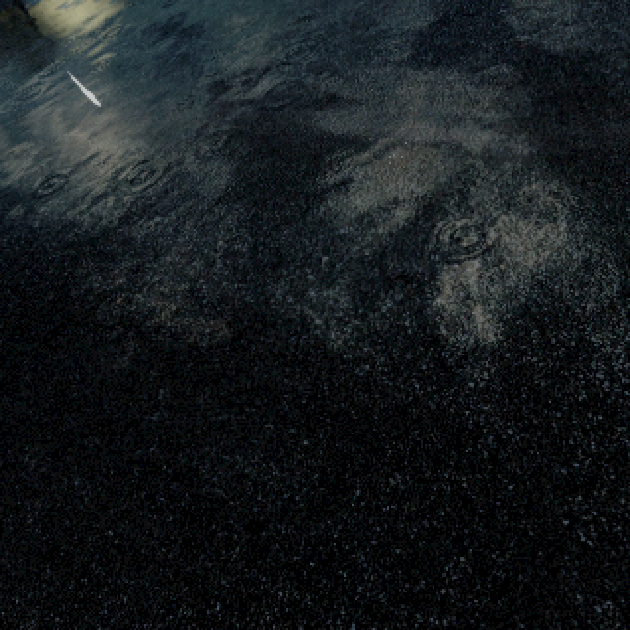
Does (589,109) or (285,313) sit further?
(589,109)

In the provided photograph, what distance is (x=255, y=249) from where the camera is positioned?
2.64 meters

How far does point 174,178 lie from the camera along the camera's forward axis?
324 centimetres

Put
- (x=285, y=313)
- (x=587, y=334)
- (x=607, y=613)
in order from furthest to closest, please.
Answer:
1. (x=285, y=313)
2. (x=587, y=334)
3. (x=607, y=613)

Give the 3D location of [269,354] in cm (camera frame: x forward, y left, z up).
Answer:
(224, 16, -13)

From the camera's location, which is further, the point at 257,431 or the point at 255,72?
the point at 255,72

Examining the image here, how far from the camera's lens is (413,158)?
2696 millimetres

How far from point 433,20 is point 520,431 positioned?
103 inches

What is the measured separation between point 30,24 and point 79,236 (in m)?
4.40

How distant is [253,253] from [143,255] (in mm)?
591

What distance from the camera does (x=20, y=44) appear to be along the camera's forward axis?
5.86m

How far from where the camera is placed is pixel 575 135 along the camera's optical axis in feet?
8.08

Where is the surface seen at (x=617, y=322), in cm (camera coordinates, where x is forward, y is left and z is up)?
(188, -88, -1)

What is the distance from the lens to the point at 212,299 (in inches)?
99.4

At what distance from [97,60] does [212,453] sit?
13.1 ft

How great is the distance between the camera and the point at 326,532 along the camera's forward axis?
176 centimetres

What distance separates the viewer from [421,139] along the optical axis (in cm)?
277

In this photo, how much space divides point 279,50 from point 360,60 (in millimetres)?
692

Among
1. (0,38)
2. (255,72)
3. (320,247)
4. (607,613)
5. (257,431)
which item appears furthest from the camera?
(0,38)

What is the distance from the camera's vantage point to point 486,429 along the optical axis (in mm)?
1804

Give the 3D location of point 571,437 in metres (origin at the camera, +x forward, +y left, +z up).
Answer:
(1.72, -0.67, -0.31)

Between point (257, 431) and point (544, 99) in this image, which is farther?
point (544, 99)

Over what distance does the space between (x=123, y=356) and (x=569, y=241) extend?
169 cm
